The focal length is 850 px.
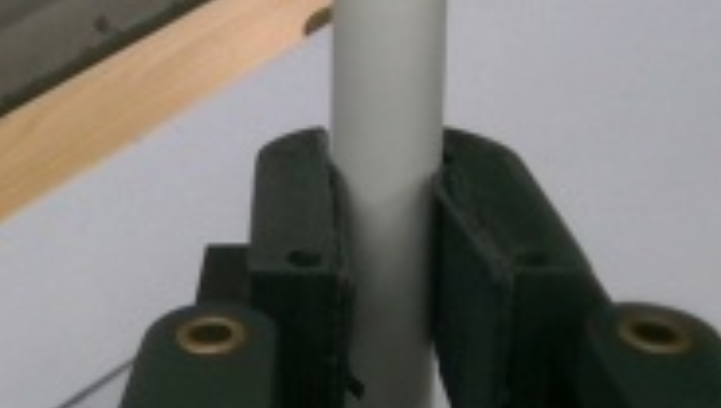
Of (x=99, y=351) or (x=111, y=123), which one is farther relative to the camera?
(x=111, y=123)

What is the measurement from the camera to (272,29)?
19.30 inches

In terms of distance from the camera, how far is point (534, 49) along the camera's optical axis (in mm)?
427

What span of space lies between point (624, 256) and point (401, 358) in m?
0.254

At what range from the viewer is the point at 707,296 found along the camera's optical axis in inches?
12.62

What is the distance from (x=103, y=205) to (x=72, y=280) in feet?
0.135

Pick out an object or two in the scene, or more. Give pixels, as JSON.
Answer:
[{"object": "white pen", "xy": [385, 37]}]

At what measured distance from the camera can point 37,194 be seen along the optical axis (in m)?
0.409

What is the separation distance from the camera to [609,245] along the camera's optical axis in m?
0.339

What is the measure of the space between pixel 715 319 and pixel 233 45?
292mm

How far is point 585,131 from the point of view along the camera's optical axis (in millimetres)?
384

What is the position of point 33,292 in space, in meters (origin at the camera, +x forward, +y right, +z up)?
(0.340, -0.134, -0.036)

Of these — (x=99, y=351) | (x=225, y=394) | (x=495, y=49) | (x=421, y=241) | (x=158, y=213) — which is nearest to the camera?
(x=225, y=394)

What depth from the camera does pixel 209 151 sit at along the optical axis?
0.390m

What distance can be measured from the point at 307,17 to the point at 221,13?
0.176ft

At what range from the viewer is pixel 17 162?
425 mm

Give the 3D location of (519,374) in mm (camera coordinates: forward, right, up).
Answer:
(78, 14, -15)
